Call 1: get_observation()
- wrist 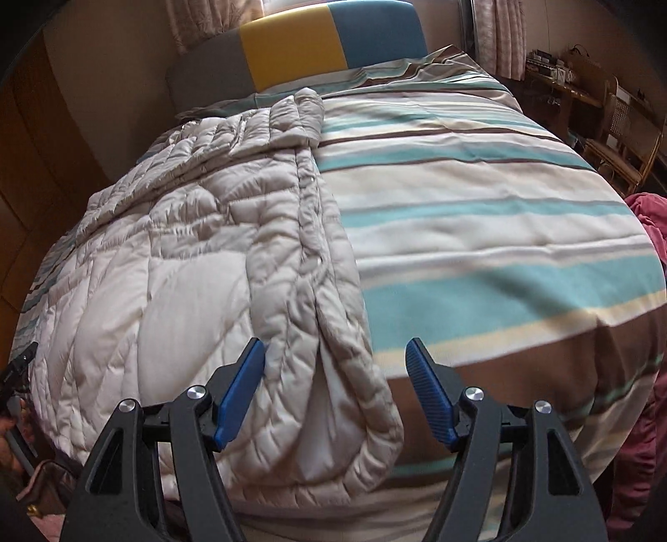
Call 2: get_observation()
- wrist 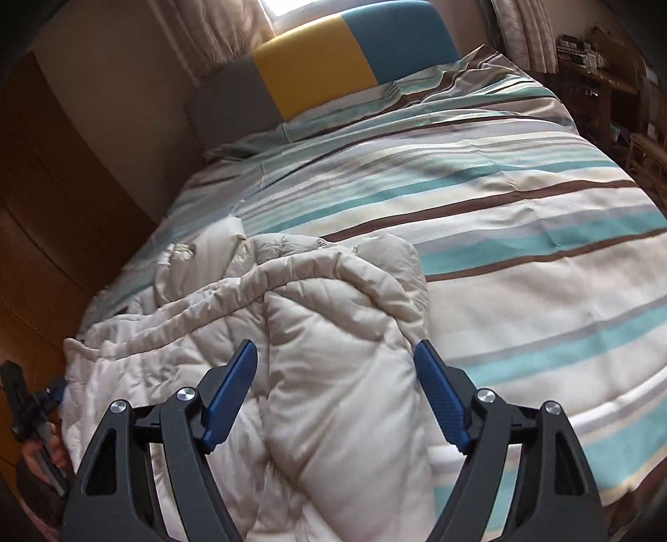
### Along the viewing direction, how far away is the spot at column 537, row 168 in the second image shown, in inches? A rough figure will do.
10 inches from the camera.

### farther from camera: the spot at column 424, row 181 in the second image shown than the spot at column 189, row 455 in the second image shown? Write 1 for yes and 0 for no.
1

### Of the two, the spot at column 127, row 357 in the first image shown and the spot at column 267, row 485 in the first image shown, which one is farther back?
The spot at column 127, row 357 in the first image shown is further.

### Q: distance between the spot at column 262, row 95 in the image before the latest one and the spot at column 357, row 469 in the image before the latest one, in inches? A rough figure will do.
I get 43 inches.

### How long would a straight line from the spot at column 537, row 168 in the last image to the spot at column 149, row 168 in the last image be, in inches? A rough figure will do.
About 71 inches apart.

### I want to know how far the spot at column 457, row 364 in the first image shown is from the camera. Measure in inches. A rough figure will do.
Around 5 inches.

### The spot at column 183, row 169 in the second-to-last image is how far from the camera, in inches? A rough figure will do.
11 inches from the camera.

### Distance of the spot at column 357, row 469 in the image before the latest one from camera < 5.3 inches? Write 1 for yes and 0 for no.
1

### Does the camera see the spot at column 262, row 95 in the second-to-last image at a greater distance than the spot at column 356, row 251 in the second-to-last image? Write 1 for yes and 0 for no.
1

